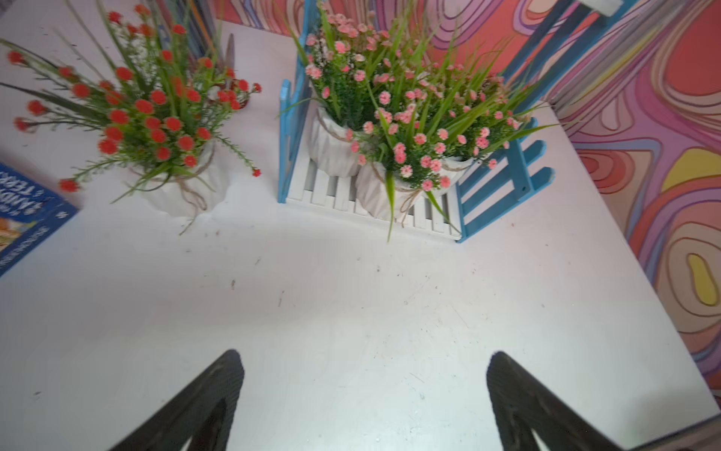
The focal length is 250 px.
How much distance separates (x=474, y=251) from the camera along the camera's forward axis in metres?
0.41

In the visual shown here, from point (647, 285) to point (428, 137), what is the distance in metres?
0.62

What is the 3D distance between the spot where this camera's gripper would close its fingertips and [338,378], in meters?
0.22

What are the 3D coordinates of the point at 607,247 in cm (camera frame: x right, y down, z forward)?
(51.5, 5.1, 52.6)

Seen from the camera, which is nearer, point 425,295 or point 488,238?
point 425,295

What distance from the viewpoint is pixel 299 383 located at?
267 millimetres

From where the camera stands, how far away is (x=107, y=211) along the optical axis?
282mm

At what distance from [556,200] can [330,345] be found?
54.9 centimetres

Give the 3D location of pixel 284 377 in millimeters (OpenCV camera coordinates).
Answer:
(-81, 154, 265)

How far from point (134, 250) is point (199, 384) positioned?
0.28 metres

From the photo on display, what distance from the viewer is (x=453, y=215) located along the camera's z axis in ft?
1.34

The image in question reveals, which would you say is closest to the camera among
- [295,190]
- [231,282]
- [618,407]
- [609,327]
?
[231,282]

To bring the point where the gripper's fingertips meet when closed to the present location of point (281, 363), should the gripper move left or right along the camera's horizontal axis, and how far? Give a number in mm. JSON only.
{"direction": "left", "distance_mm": 86}

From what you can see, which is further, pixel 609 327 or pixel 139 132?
pixel 609 327

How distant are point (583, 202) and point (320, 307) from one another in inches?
24.66

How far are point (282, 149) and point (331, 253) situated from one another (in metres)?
0.14

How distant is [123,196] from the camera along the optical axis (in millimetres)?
286

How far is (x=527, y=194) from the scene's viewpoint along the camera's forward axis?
0.968ft

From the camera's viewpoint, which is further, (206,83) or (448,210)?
(448,210)

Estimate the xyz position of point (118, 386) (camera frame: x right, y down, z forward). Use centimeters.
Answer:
(-21.8, 13.9, 22.6)

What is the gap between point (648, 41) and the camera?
598 millimetres

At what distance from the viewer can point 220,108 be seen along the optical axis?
0.24m

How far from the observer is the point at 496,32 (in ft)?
1.93

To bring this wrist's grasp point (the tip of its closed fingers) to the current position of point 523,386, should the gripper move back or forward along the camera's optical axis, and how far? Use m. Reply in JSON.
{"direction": "back", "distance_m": 0.021}

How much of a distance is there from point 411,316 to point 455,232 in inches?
5.70

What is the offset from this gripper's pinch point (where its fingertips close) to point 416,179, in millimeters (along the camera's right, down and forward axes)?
(57, -92, 167)

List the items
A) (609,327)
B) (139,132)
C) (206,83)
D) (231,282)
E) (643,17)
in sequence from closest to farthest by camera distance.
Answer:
(139,132)
(206,83)
(231,282)
(609,327)
(643,17)
